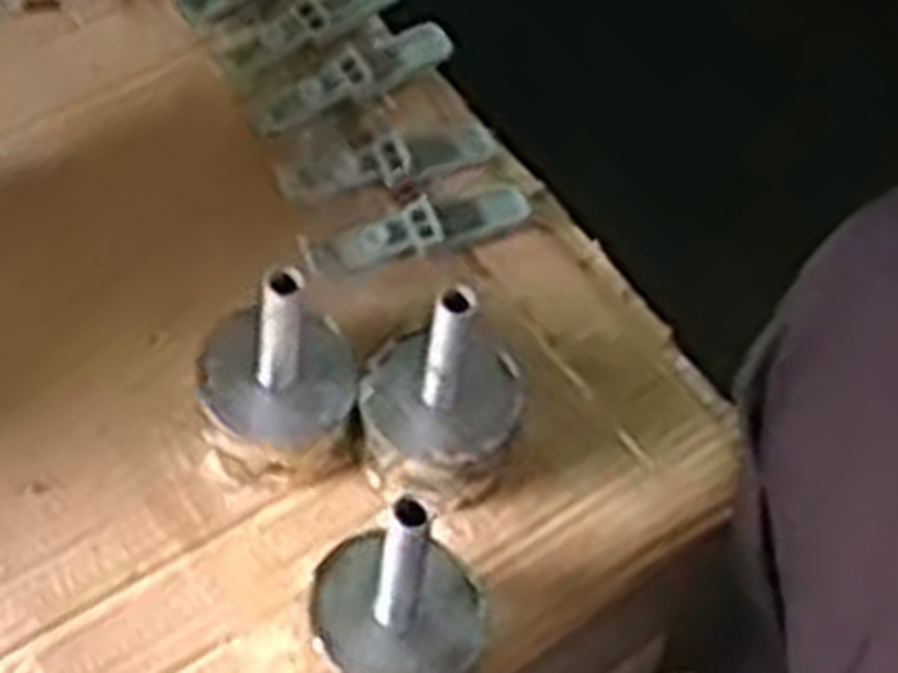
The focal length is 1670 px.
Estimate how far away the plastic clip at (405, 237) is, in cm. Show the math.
Edges: (306, 253), (531, 200)
Physical size ~ 10.4 cm
Size in the image = sqrt((531 - 306)**2 + (253 - 200)**2) = 231 px
Depth = focal length * physical size / size in the image = 1670 * 10.4 / 231 = 75.2 cm
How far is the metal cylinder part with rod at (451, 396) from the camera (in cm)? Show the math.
Edges: (447, 287), (446, 509)
Physical size ~ 8.6 cm
Size in the image = sqrt((447 - 446)**2 + (509 - 287)**2) = 222 px
Depth = focal length * physical size / size in the image = 1670 * 8.6 / 222 = 64.7 cm
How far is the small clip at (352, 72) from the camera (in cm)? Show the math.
Edges: (252, 116), (450, 37)
Physical size ~ 10.2 cm
Size in the image = sqrt((450 - 252)**2 + (116 - 37)**2) = 213 px
Depth = focal length * physical size / size in the image = 1670 * 10.2 / 213 = 80.0 cm
